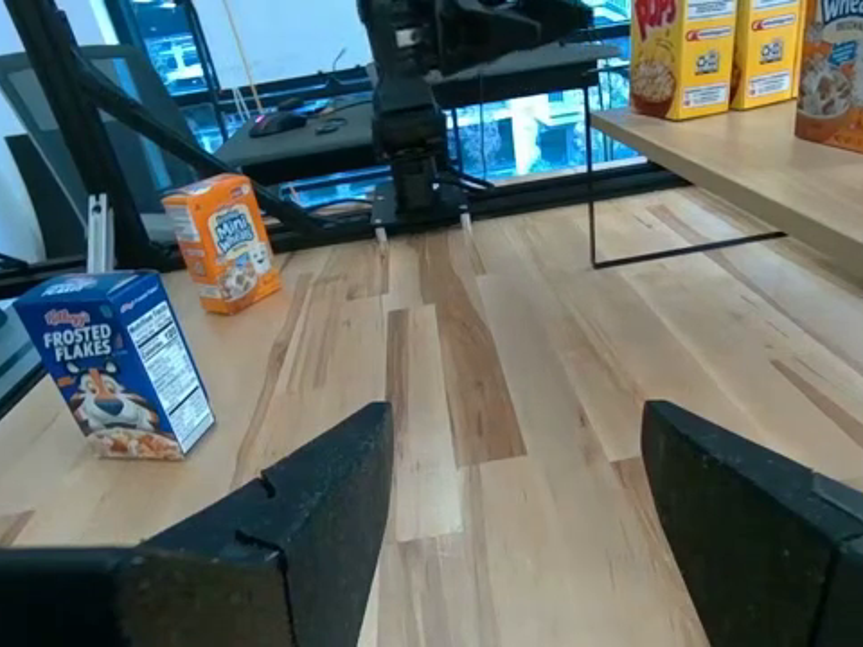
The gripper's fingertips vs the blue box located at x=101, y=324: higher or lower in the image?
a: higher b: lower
b
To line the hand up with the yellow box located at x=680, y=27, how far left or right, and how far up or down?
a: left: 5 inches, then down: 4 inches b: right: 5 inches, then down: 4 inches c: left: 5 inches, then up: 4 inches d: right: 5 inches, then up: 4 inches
d
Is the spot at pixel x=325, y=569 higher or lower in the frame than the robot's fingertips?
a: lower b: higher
a
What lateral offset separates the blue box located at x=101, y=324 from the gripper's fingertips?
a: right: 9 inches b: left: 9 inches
b
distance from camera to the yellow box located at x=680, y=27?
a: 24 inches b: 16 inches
b
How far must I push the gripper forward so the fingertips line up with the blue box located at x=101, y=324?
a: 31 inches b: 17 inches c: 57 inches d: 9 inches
d
